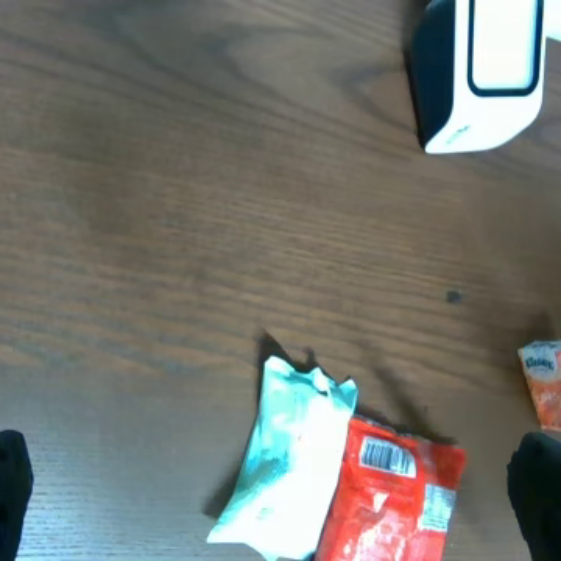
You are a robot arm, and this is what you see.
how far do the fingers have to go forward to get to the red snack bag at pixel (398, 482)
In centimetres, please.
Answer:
That'd be 19 cm.
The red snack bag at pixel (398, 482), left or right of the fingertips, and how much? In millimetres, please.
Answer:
Roughly 95 mm right.
